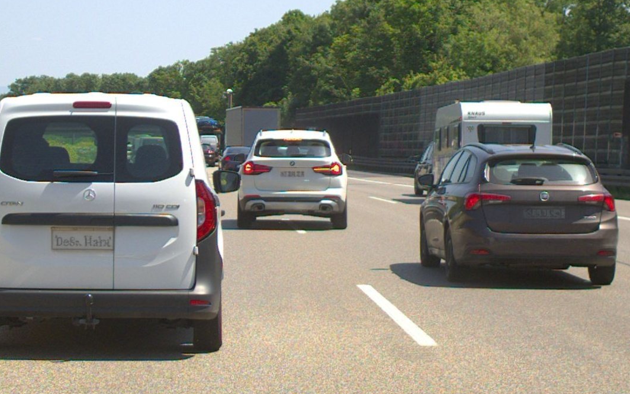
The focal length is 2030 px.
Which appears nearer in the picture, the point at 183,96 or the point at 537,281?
the point at 183,96

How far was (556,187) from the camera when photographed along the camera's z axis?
20362mm

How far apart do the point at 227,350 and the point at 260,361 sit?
11.5 inches

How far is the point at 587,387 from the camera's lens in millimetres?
12519

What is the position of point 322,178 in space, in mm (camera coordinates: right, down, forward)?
(131, -303, 33134)

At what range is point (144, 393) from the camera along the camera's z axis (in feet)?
38.9

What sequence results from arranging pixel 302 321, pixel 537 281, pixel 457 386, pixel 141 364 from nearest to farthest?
pixel 457 386
pixel 141 364
pixel 302 321
pixel 537 281

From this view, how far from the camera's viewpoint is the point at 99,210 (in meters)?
12.5

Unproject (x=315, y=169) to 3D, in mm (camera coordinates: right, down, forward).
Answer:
(0, -441, 33283)

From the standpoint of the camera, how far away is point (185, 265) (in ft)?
42.1

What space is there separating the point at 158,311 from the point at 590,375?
2.83 meters

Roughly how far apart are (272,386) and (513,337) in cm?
380

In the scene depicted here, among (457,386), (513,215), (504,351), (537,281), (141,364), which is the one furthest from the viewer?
(537,281)

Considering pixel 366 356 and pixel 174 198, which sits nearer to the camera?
pixel 174 198

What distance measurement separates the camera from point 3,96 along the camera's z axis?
41.7 ft

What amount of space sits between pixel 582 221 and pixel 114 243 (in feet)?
27.7

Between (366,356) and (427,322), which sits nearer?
(366,356)

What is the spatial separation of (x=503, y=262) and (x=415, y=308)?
235 centimetres

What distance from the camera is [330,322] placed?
16617mm

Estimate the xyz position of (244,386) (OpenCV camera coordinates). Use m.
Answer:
(-0.43, 1.13, 12.26)

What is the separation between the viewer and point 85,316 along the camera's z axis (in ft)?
41.7

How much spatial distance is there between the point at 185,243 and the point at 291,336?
2.76m

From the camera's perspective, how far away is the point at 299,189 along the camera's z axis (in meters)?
33.1
